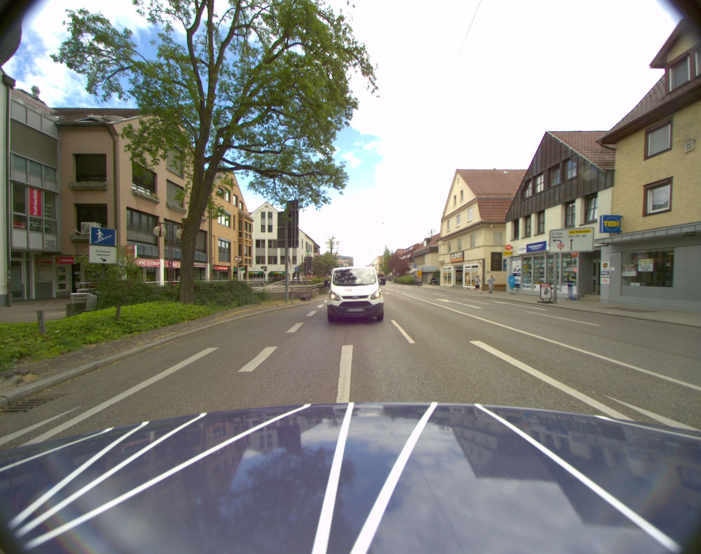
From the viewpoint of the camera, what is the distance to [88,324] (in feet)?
20.8

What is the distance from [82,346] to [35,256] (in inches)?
711

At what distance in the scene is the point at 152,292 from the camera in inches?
435

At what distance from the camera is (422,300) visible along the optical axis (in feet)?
54.2

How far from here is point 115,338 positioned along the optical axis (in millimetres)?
6013

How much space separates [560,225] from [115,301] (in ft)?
80.3

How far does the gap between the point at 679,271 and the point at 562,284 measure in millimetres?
5909

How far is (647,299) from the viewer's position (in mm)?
11564

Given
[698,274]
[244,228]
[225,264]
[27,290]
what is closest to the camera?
[698,274]

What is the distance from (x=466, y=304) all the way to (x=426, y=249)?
4335 cm

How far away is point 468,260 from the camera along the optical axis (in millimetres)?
29225

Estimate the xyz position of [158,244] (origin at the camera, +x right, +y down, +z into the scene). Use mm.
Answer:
(-15312, -2747, 19512)

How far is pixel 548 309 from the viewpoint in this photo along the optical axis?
41.1ft

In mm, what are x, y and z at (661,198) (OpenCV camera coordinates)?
(14163, -3720, 11245)

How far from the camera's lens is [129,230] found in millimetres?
17658

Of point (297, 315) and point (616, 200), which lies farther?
point (616, 200)

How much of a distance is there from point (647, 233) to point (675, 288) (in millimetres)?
2763

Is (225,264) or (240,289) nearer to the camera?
(240,289)

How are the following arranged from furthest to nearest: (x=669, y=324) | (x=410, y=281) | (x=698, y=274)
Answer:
(x=410, y=281)
(x=698, y=274)
(x=669, y=324)

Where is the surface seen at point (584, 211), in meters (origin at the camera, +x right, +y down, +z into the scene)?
(13.93, -4.05, 14.74)

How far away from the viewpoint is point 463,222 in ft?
100

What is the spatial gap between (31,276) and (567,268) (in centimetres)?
3459

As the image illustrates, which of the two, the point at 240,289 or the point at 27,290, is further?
the point at 27,290
